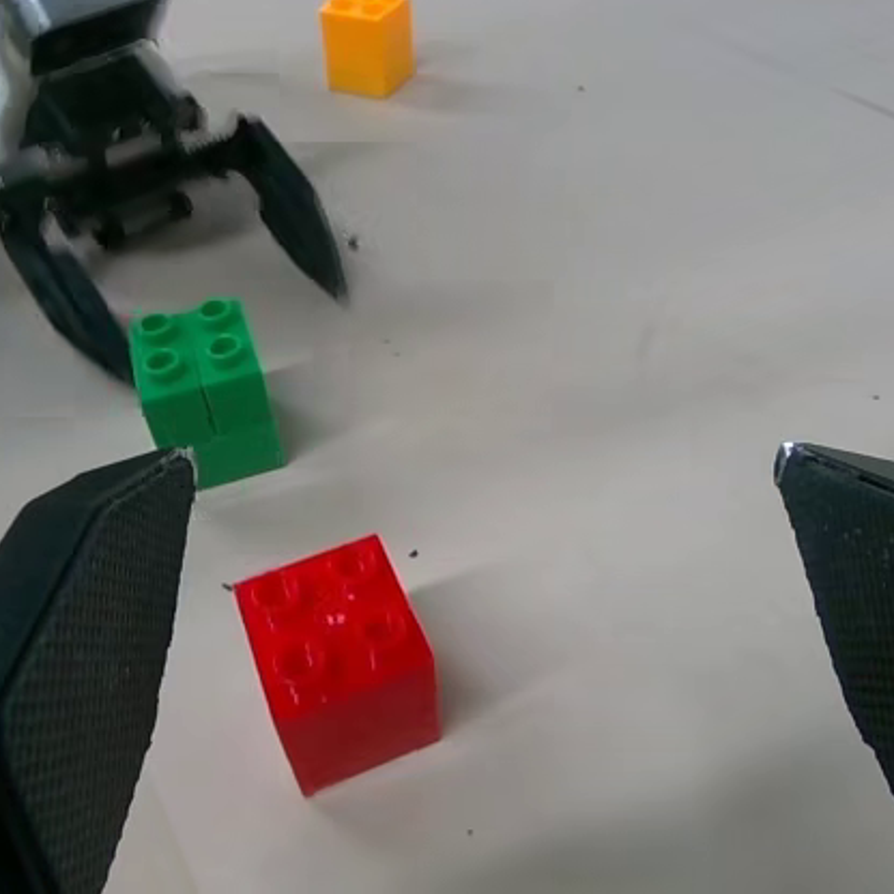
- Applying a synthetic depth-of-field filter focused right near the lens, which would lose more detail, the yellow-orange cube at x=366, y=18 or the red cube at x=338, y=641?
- the yellow-orange cube
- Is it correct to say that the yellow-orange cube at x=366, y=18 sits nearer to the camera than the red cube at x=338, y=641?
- no
